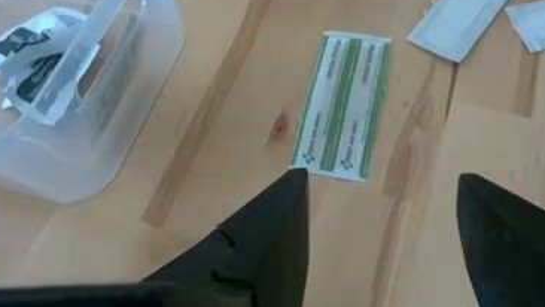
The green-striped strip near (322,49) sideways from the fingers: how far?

Seen from the wrist camera, the green-striped strip near (322,49) is offset from the fingertips by 24 mm to the left.

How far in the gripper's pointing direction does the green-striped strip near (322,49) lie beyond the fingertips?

Ignoring sideways offset, the green-striped strip near (322,49) is ahead of the fingertips along the approach axis by 179 mm.

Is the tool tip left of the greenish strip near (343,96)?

no

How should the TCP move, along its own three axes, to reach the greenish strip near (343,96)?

Using the gripper's own axes, the move from the fingertips to the greenish strip near (343,96) is 12 mm to the left, 29 mm down and 155 mm forward.

